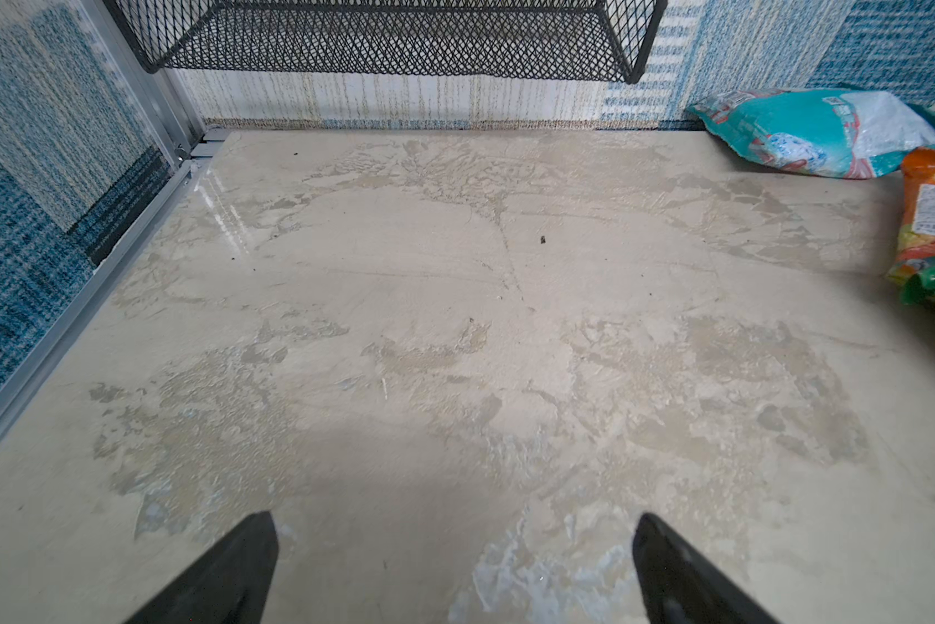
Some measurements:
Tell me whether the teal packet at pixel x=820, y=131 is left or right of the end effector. right
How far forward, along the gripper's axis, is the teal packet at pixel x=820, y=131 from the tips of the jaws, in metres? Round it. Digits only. 0.25
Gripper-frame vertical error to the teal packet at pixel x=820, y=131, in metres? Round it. up: 0.08
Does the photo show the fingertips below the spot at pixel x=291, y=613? no
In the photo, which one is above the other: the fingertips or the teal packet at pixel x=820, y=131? the teal packet at pixel x=820, y=131
